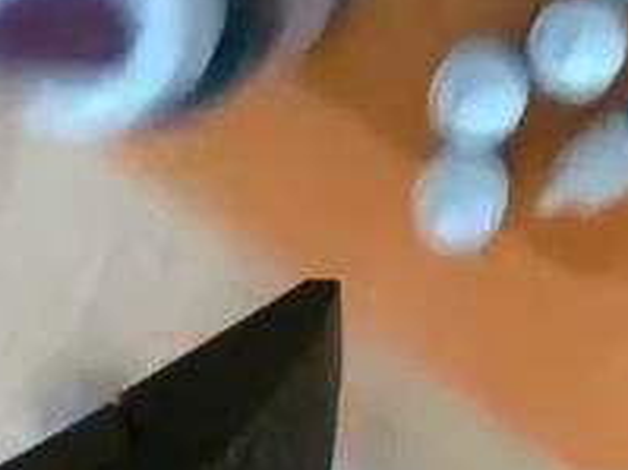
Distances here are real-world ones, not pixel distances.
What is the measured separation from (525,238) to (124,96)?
0.12 m

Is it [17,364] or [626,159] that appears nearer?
[626,159]

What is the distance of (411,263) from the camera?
231mm

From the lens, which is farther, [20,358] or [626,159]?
[20,358]

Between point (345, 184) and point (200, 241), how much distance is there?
36mm

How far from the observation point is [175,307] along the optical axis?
0.24 meters

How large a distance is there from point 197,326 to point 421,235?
5.7 centimetres

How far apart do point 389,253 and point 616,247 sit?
51 millimetres

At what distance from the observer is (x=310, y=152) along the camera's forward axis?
22.8 centimetres

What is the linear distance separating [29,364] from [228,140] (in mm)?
74

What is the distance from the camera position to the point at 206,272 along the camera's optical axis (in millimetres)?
240

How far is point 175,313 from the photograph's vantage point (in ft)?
0.80

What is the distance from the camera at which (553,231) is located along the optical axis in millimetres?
224

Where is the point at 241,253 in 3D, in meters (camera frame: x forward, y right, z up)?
(0.237, -0.016, -0.004)

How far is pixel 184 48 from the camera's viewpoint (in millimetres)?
129

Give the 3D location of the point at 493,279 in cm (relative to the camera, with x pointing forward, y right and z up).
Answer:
(23.0, 4.1, -1.0)

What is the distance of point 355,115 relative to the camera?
0.22m

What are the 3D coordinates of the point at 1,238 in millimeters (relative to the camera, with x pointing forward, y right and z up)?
(246, -71, 0)

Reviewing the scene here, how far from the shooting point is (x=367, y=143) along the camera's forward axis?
0.737ft
